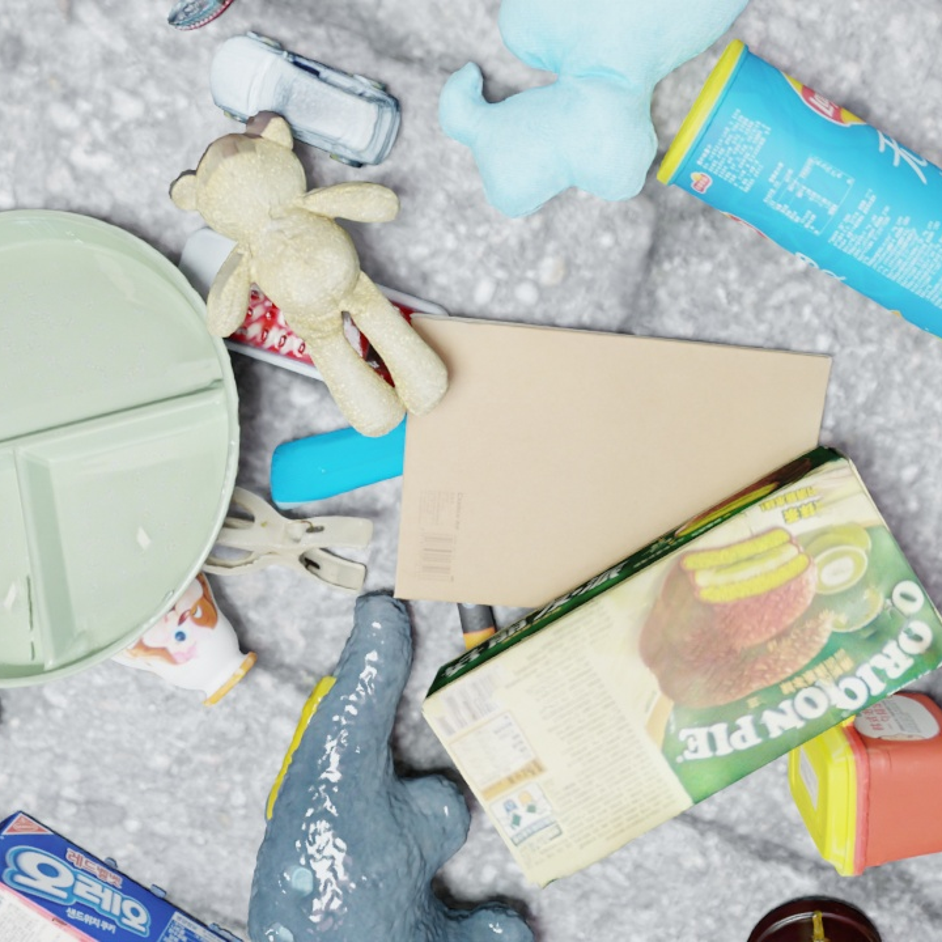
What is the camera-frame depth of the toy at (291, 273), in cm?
55.9
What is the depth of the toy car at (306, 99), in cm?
56.8
